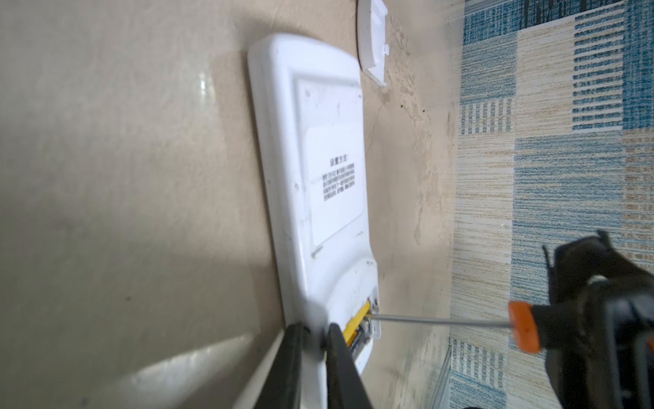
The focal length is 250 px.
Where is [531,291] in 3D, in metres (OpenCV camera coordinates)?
(0.396, 0.157, 0.516)

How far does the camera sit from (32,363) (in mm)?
44

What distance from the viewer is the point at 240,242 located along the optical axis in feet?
0.272

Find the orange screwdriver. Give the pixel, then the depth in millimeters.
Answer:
[524,328], 104 millimeters

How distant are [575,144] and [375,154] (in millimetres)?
534

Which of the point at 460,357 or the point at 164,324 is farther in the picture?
the point at 460,357

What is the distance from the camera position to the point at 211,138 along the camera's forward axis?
0.234ft

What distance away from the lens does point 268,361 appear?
9.7cm

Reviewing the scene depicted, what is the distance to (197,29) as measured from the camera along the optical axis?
0.214 ft

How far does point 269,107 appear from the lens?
2.97 inches

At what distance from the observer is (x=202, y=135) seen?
0.069 meters

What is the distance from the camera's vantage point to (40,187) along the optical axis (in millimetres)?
43

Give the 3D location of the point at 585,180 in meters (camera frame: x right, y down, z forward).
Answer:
(0.466, -0.041, 0.479)

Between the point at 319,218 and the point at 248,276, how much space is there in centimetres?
3.1

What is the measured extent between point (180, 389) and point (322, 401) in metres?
0.055

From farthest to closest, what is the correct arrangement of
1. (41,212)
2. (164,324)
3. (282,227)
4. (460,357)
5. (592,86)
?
1. (460,357)
2. (592,86)
3. (282,227)
4. (164,324)
5. (41,212)

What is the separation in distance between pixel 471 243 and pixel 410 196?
1.330 ft

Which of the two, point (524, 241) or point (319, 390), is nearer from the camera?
point (319, 390)
